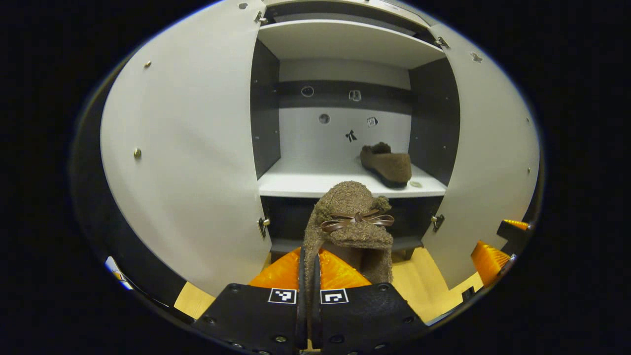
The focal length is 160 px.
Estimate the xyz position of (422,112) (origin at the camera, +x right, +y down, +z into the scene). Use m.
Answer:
(0.360, -0.252, 0.386)

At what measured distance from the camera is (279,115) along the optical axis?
1.633ft

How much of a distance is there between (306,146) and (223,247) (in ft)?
1.465

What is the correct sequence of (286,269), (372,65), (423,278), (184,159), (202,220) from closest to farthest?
1. (286,269)
2. (184,159)
3. (202,220)
4. (423,278)
5. (372,65)

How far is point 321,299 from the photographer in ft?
0.199

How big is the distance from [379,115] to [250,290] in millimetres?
600

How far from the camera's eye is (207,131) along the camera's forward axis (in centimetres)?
16.0

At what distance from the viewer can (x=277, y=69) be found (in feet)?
1.313

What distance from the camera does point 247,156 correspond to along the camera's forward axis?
11.17 inches

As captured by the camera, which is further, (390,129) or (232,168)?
(390,129)

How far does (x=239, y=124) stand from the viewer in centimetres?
23.9

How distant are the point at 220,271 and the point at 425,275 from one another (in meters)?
0.587

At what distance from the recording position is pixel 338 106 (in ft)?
1.575

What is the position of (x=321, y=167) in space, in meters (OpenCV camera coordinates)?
(0.021, -0.040, 0.455)

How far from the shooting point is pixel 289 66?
1.359 feet

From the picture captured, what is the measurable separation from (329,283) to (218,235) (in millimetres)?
188

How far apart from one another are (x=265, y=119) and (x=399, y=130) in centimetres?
46.4

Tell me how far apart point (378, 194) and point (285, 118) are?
411mm

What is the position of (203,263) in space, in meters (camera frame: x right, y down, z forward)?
(-0.148, 0.126, 0.141)

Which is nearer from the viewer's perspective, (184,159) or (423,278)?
(184,159)

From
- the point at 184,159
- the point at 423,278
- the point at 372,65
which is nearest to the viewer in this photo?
the point at 184,159

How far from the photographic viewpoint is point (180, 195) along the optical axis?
0.124 m
